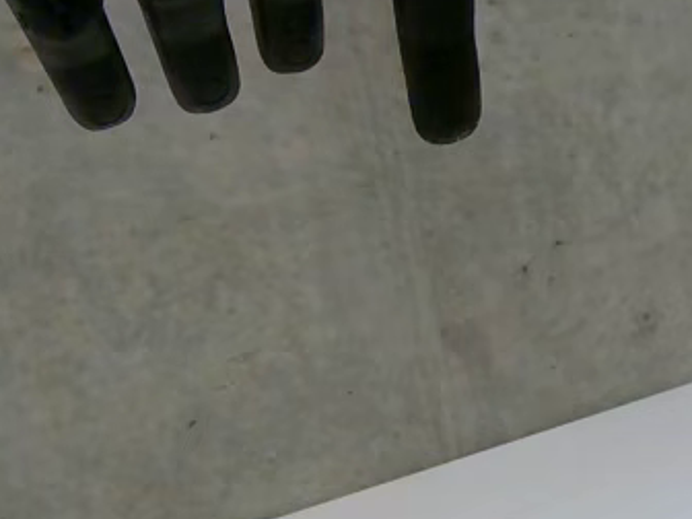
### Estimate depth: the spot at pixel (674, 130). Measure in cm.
72.8

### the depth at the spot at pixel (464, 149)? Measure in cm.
69.0

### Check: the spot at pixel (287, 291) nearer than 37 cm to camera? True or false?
false

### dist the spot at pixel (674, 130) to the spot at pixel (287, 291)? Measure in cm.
38.3

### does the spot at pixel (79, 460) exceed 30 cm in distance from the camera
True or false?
true

